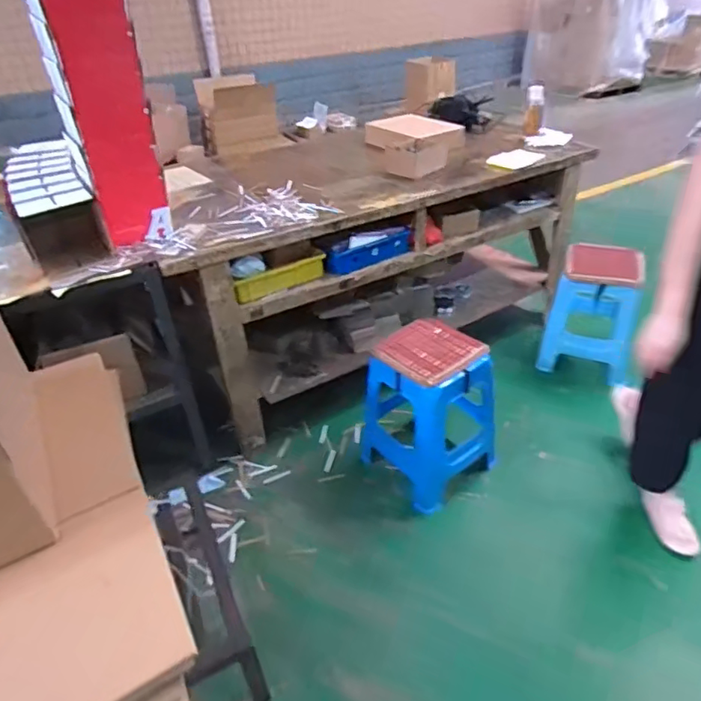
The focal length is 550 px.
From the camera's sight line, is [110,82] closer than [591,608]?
Yes

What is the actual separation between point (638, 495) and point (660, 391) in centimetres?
49.2

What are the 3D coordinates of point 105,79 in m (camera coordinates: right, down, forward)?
(-0.568, -0.630, 1.263)

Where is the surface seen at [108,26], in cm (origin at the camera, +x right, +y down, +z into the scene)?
(-54.2, -72.7, 121.3)

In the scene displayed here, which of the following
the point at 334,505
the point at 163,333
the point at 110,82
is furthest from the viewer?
the point at 334,505

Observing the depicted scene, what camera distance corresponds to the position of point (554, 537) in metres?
1.74

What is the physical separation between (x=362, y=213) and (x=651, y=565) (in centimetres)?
135.8

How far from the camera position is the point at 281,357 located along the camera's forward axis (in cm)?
197.7

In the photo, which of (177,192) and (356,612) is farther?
(177,192)

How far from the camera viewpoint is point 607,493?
1.72 meters

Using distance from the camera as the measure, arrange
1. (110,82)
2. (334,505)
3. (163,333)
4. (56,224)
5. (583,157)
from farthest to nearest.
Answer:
1. (583,157)
2. (334,505)
3. (163,333)
4. (56,224)
5. (110,82)

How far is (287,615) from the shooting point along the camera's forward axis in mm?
1622

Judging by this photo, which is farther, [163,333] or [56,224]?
[163,333]

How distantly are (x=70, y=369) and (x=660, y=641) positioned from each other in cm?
175.8

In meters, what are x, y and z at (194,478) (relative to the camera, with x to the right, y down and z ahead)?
(-0.482, 0.393, 1.744)

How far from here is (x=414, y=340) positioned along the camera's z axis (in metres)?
1.62

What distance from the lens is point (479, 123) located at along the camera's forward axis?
2.28 meters

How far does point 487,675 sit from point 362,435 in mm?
806

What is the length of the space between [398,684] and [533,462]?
0.77 meters

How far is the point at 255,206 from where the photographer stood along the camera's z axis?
5.701 feet

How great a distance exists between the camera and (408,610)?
5.579 feet

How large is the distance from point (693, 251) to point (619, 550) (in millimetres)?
1023

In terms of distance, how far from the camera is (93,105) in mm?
1291
